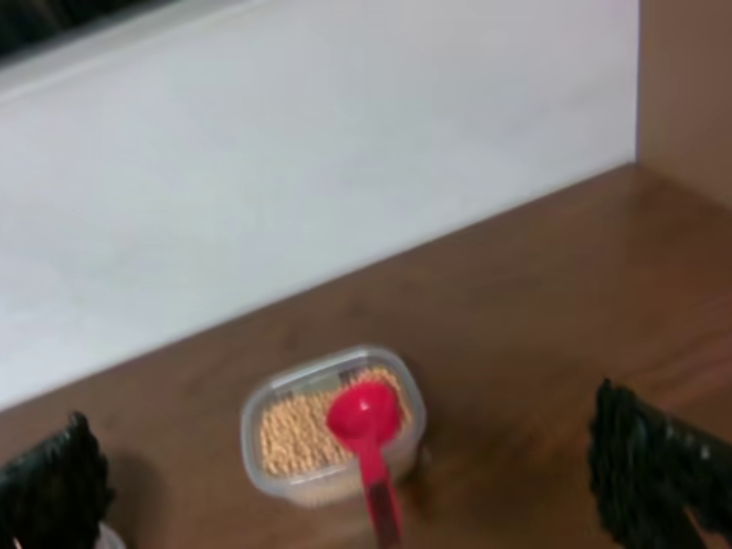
Along the direction of approach, how far does the scoop lie ahead of the tips?
a) 14cm b) 28cm
Answer:
b
What two moves in the plane normal to the approach direction would put the TCP in line with the container @ (314, 488)?
a) left: 1cm, down: 25cm b) left: 1cm, up: 25cm
Answer:
a
Please report the left/right offset of the scoop from the gripper.
a) left: 3cm b) right: 3cm
Answer:
b
What's the remaining forward stroke to the container @ (314, 488)?
a) 10cm b) 14cm c) 6cm d) 21cm
Answer:
d
